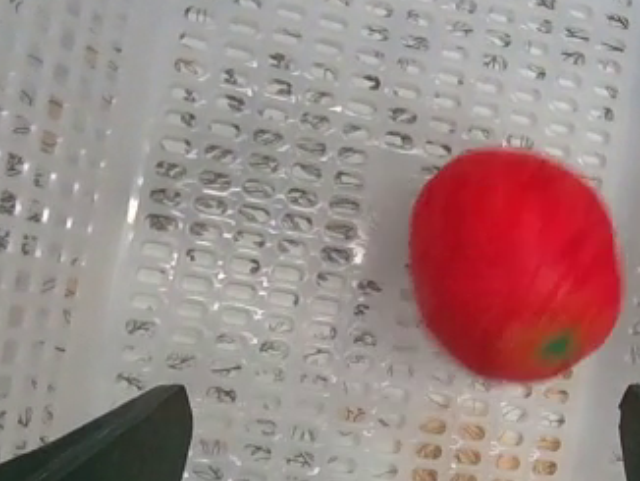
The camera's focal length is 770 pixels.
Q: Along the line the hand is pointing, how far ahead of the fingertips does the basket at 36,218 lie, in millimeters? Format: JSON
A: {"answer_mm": 88}
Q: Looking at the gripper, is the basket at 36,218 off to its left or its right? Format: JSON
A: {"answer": "left"}
